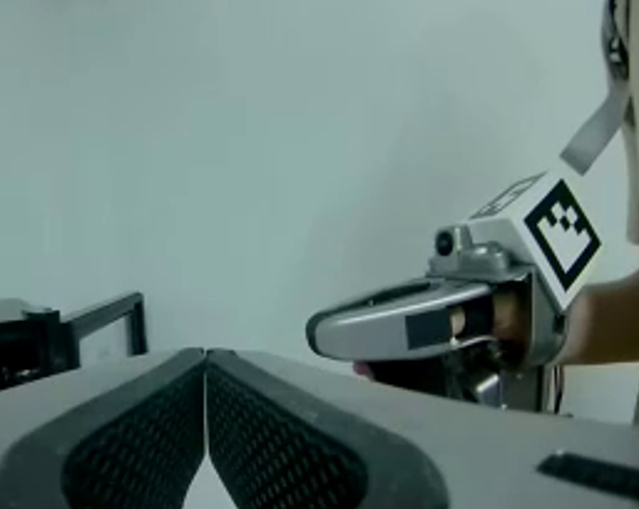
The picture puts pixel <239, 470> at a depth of 0.098 m.
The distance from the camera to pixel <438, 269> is 0.280 m.
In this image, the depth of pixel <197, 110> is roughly 0.765 m.
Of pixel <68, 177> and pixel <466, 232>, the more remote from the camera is pixel <68, 177>.
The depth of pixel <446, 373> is 0.254 m.
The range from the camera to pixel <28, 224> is 0.799 m.
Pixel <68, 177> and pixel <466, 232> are 1.025 m apart.
